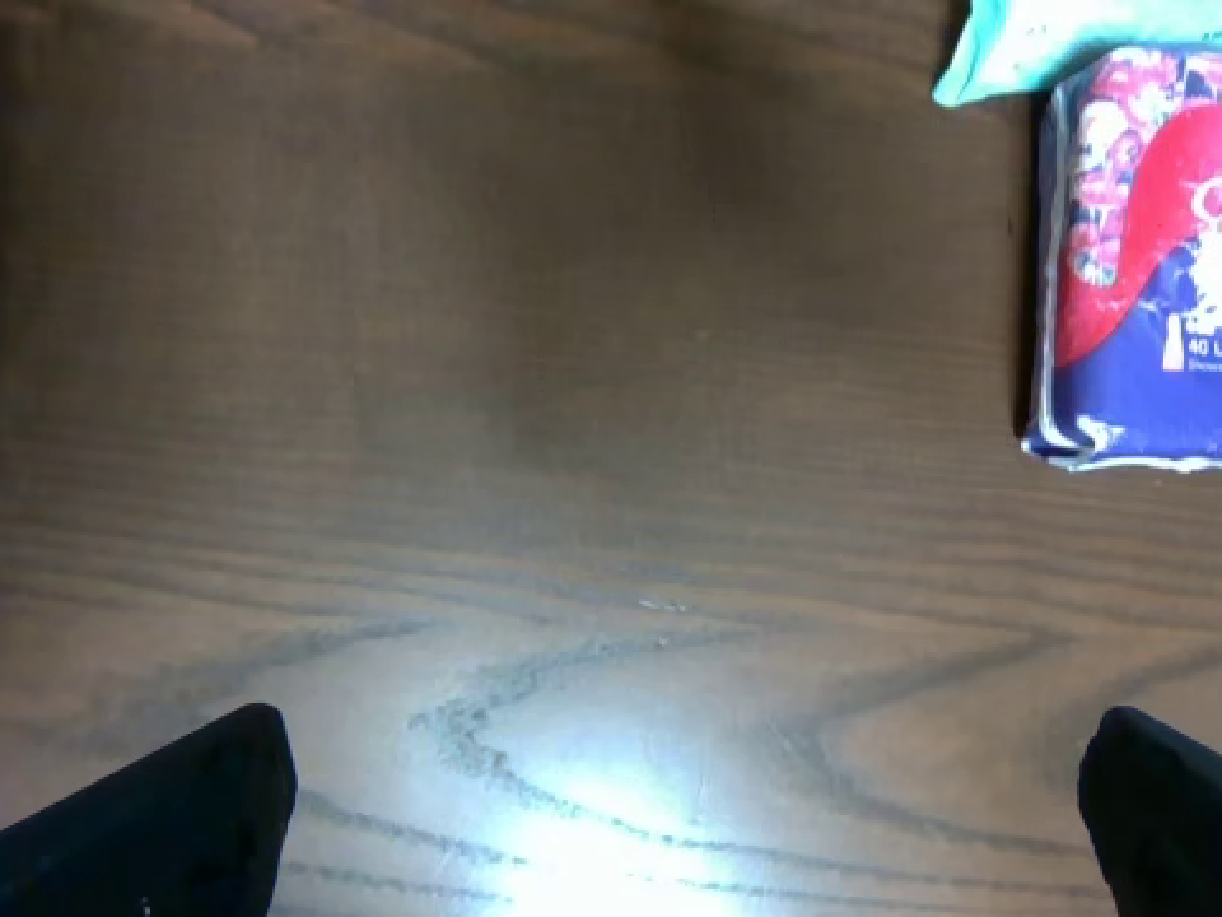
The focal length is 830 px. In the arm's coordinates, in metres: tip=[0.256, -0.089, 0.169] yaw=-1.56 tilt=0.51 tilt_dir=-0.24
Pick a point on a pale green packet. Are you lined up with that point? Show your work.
Pale green packet: at (1032, 39)
Where the gripper would land: (604, 581)
Gap right in the image ≈ 0.145 m
Gap up in the image ≈ 0.190 m
Image right, in the arm's axes = (cos(yaw), sin(yaw)) = (cos(-1.56), sin(-1.56)) = (0.011, -1.000)
Image up, in the arm's axes = (-sin(yaw), cos(yaw)) = (1.000, 0.011)
Move = gap right × image right + gap up × image up = 0.145 × (0.011, -1.000) + 0.190 × (1.000, 0.011) = (0.192, -0.143) m
New position = tip + move = (0.256, -0.089) + (0.192, -0.143) = (0.448, -0.232) m
Length of the move = √(0.192² + (-0.143)²) = 0.239 m
Lined up (within 0.02 m)? 0.239 ≥ 0.02, so no
